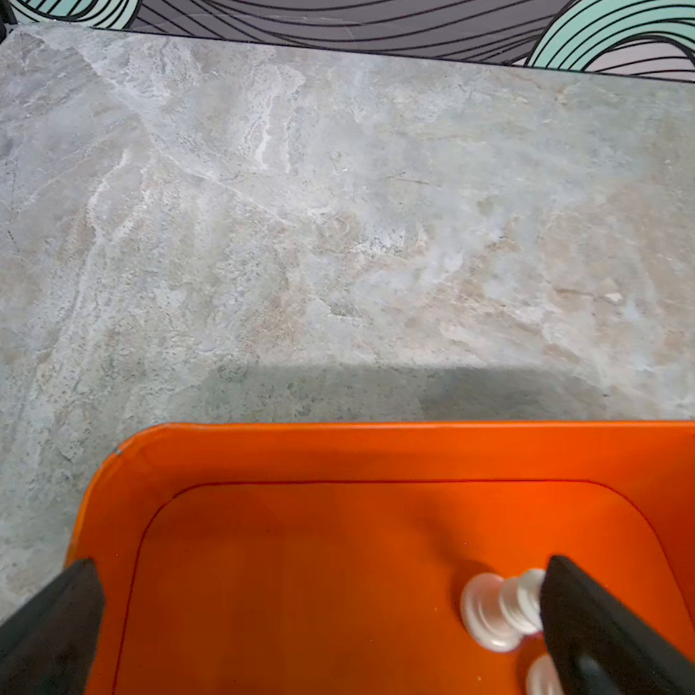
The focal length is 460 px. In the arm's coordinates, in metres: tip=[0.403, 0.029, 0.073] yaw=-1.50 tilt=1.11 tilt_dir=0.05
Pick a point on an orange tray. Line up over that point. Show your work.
Orange tray: pixel (287, 549)
Going straight down, the gripper lands at: (309, 614)
Error right in the picture ≈ -0.008 m
Error up in the picture ≈ 0.017 m
Picture right, in the arm's axes = (cos(yaw), sin(yaw)) = (cos(-1.50), sin(-1.50)) = (0.071, -0.997)
Picture up, in the arm's axes = (-sin(yaw), cos(yaw)) = (0.997, 0.071)
Move = error right * picture right + error up * picture up = -0.008 * (0.071, -0.997) + 0.017 * (0.997, 0.071) = (0.016, 0.009) m
New position = tip + move = (0.403, 0.029) + (0.016, 0.009) = (0.419, 0.038) m
Length of the move = sqrt(0.016^2 + 0.009^2) = 0.018 m
Lined up before moving (within 0.02 m)? 0.018 < 0.02, so yes
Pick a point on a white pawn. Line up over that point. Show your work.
White pawn: pixel (498, 603)
Going straight down, the gripper lands at: (309, 614)
Error right in the picture ≈ 0.054 m
Error up in the picture ≈ 0.000 m
Picture right, in the arm's axes = (cos(yaw), sin(yaw)) = (cos(-1.50), sin(-1.50)) = (0.071, -0.997)
Picture up, in the arm's axes = (-sin(yaw), cos(yaw)) = (0.997, 0.071)
Move = error right * picture right + error up * picture up = 0.054 * (0.071, -0.997) + 0.000 * (0.997, 0.071) = (0.004, -0.054) m
New position = tip + move = (0.403, 0.029) + (0.004, -0.054) = (0.407, -0.025) m
Length of the move = sqrt(0.004^2 + (-0.054)^2) = 0.054 m
Lined up before moving (within 0.02 m)? 0.054 >= 0.02, so no
